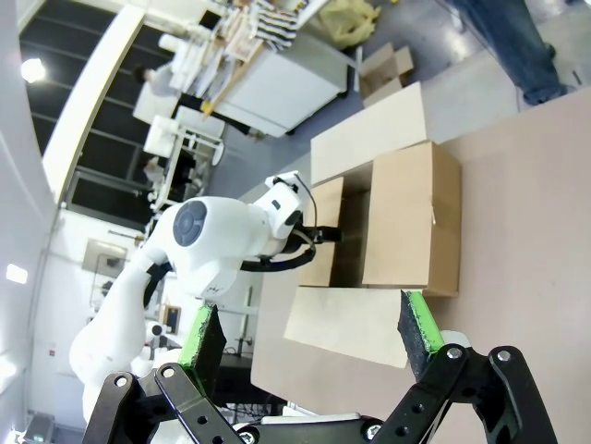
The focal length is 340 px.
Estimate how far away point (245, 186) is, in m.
3.727
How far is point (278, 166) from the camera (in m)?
3.170
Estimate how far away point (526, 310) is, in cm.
41.3
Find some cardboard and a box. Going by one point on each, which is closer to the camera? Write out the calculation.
Cardboard: pixel (333, 319), depth ≈ 62.6 cm
Box: pixel (394, 205), depth ≈ 56.0 cm
Comparison: 56.0 < 62.6
Answer: box
